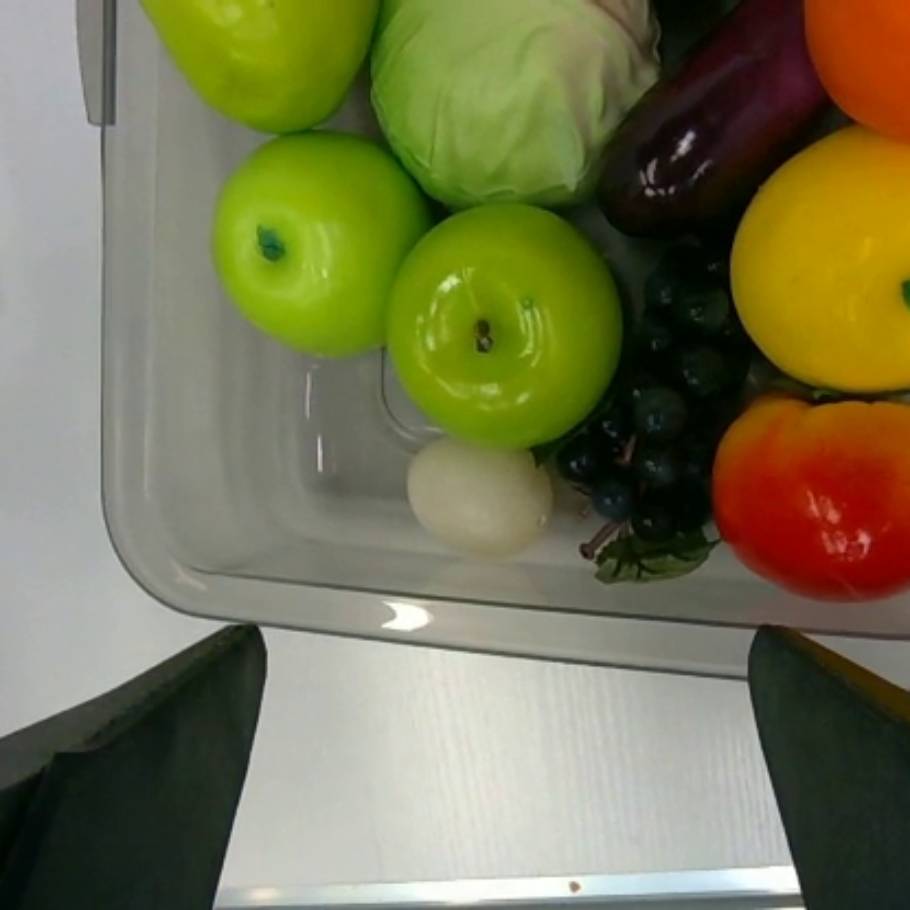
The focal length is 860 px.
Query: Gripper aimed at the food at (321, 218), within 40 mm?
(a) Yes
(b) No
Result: (b)
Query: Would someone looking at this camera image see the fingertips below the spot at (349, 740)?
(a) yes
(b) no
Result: (b)
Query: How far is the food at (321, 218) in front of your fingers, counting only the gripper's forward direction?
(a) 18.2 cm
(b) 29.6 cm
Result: (a)
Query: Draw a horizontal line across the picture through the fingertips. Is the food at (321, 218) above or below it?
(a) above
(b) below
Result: (a)
